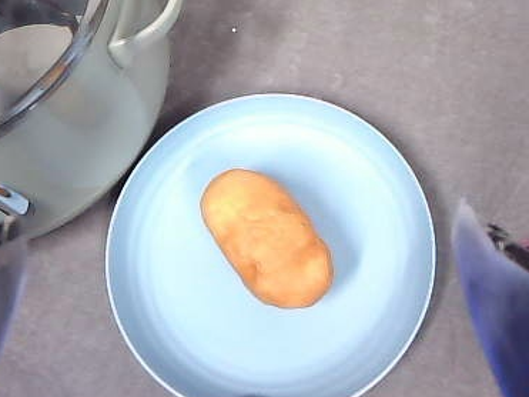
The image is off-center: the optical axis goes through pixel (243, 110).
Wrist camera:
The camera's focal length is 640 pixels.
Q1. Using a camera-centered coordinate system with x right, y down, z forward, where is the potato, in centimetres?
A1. (1.2, 6.9, 35.7)

